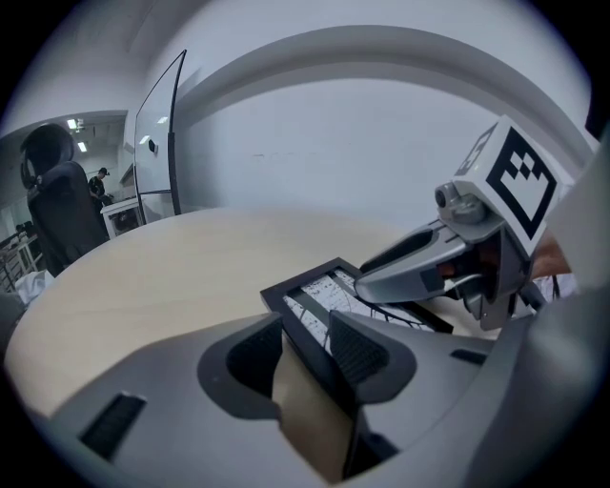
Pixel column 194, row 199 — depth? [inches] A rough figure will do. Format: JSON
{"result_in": 42}

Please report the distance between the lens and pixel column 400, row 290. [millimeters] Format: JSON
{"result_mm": 97}

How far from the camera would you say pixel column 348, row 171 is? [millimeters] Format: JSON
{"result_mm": 542}

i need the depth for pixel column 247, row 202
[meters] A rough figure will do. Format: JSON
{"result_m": 0.82}

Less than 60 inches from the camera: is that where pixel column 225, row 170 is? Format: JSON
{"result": true}

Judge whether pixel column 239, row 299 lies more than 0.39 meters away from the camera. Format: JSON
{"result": false}

